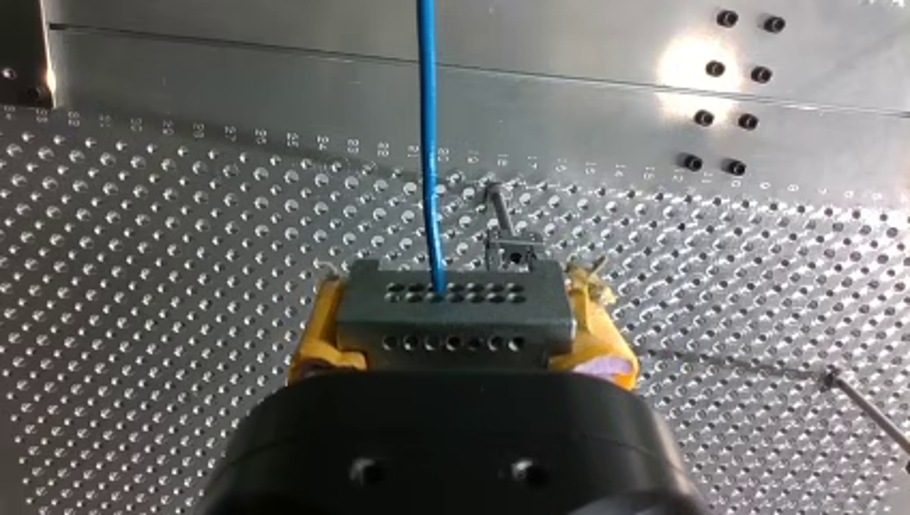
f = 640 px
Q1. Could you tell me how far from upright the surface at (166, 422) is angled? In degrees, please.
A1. Approx. 90°.

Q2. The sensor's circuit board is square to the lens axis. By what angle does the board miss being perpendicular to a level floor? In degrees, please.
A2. Approx. 69°.

